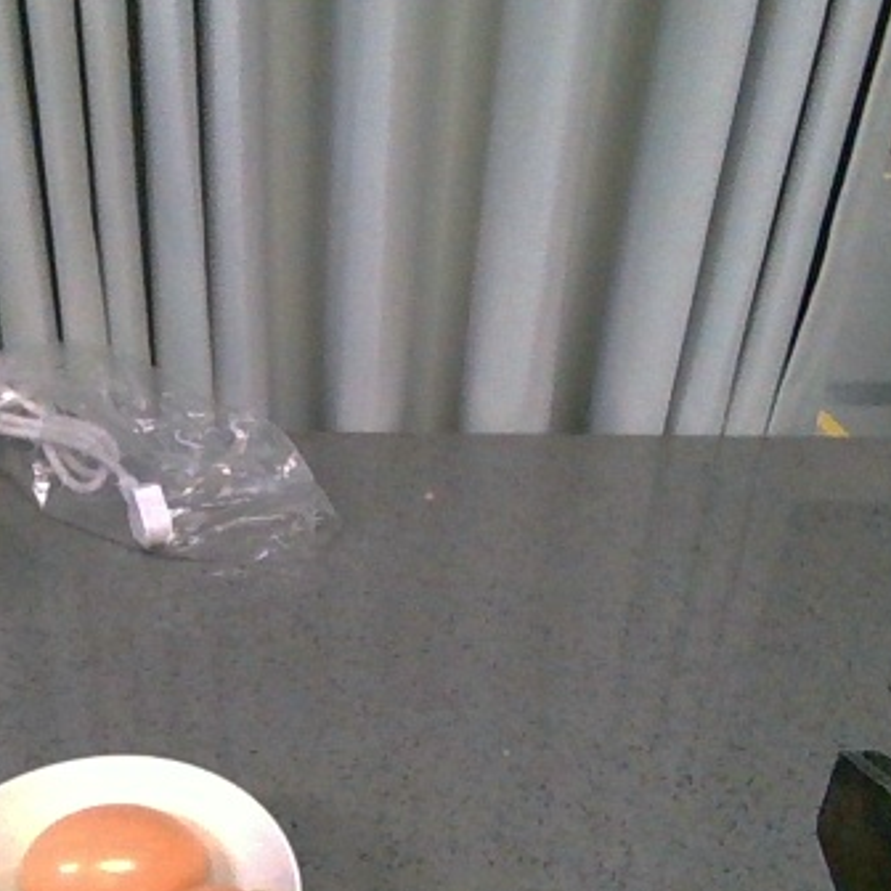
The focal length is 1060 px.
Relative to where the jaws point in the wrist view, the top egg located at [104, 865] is 176 millimeters down.
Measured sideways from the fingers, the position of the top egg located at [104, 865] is 65 millimeters to the left.
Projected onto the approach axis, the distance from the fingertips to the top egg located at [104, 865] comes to 152 millimeters.
